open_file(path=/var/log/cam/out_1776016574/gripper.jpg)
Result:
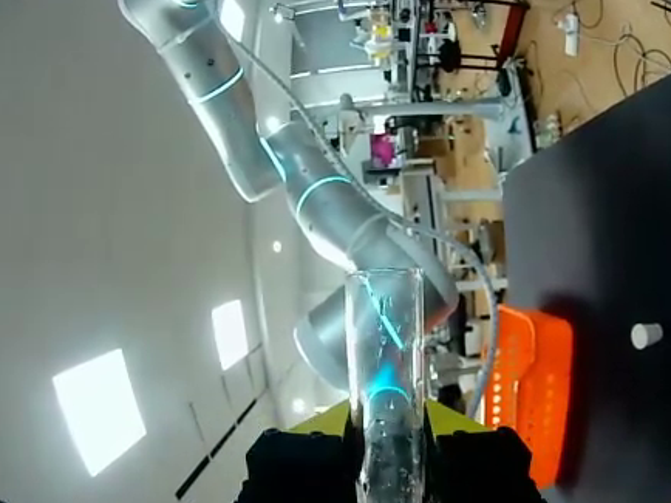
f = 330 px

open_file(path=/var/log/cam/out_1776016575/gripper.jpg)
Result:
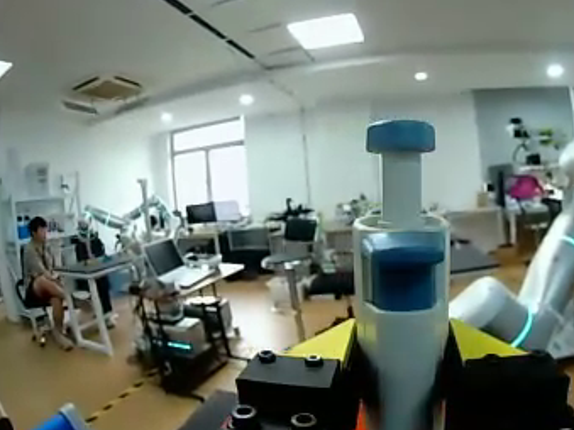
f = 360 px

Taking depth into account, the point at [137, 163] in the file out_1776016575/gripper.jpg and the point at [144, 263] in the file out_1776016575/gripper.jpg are 3.66 m apart.
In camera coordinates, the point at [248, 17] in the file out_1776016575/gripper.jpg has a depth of 2.64 m.
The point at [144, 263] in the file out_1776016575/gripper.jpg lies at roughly 2.77 m from the camera.
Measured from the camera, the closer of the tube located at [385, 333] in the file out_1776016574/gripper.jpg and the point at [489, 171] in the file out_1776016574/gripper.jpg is the tube located at [385, 333] in the file out_1776016574/gripper.jpg.
